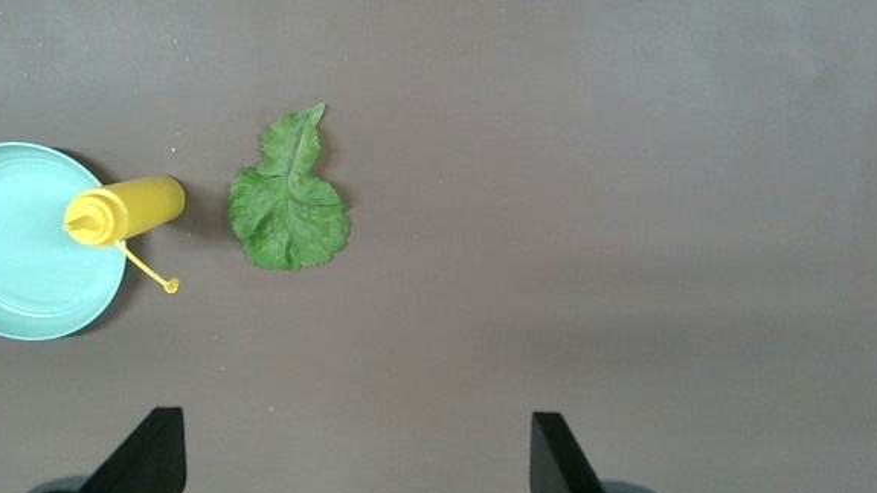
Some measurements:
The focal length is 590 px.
> To set a cup at the far left of the pair in the image, next to which object should it go, the leaf or the yellow squeeze bottle at (112, 214)?
(a) the yellow squeeze bottle
(b) the leaf
a
> If the gripper moved sideways into the leaf, which side of the gripper, left or right, would lead into the contact, as the camera sees it?
(a) left
(b) right
a
